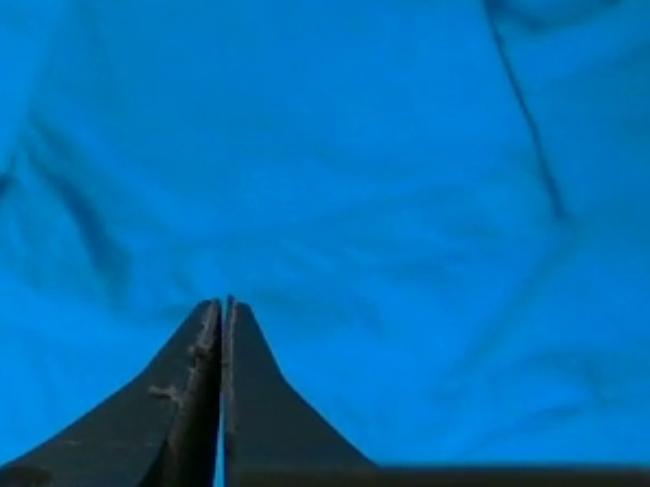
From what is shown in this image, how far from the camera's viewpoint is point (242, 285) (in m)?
0.305

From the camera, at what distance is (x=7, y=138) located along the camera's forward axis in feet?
1.048

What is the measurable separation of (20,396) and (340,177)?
17.6 cm

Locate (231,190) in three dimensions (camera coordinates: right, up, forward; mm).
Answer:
(-33, 19, 297)

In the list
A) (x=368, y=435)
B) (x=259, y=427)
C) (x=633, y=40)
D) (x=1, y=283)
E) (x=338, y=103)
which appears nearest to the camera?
(x=259, y=427)

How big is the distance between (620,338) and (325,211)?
0.100 meters

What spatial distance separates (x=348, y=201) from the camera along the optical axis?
0.934 ft

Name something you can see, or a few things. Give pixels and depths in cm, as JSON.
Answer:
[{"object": "blue cloth", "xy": [259, 66], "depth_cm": 28.1}]

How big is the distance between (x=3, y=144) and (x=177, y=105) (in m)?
0.078

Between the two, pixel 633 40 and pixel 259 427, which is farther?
pixel 633 40

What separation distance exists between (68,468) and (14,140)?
267mm

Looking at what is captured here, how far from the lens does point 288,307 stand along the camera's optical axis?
0.990ft

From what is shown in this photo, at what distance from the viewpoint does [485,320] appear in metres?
0.281

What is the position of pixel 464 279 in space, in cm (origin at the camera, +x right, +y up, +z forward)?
(4.4, -1.1, 28.0)

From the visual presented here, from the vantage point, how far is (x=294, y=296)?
300 millimetres

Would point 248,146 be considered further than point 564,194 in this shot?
Yes

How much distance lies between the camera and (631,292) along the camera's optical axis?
264mm

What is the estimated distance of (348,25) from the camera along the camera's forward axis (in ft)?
0.881
